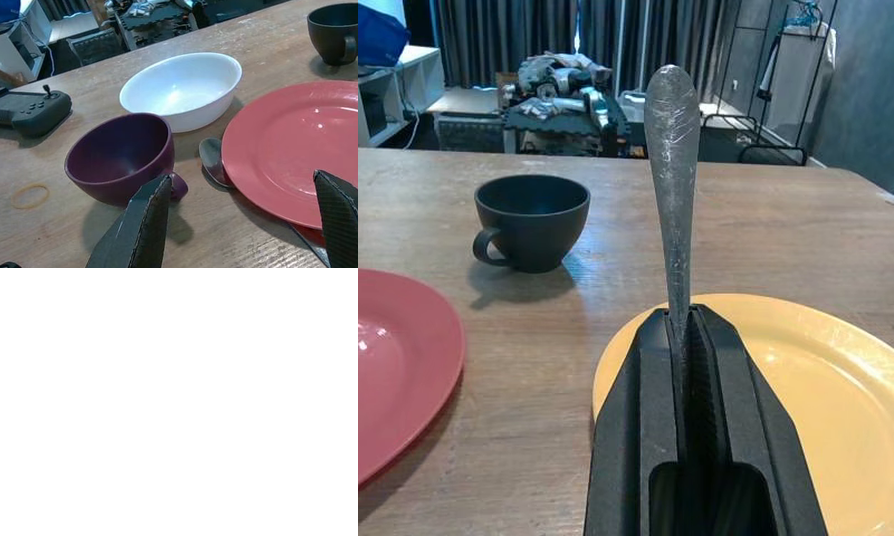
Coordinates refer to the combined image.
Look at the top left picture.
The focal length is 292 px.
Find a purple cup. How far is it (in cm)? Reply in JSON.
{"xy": [119, 155], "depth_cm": 29.9}
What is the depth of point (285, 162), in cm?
28.6
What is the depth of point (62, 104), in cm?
46.0
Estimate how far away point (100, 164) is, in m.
0.289
